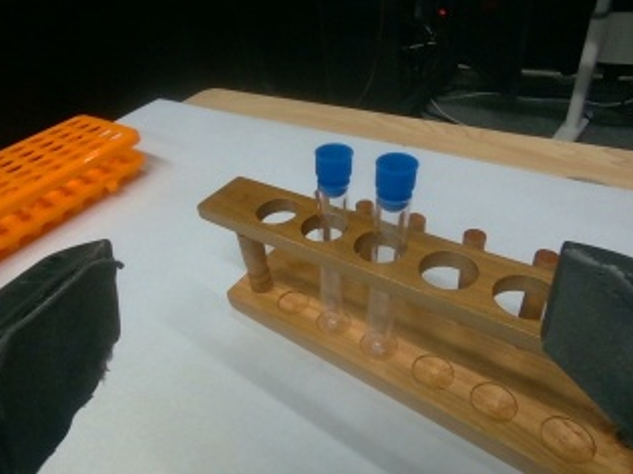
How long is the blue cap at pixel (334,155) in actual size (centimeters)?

It's 2.2 cm long.

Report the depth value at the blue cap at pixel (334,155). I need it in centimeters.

It's roughly 18.2 cm from the lens.

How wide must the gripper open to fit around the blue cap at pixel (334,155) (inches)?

Approximately 0.6 in.

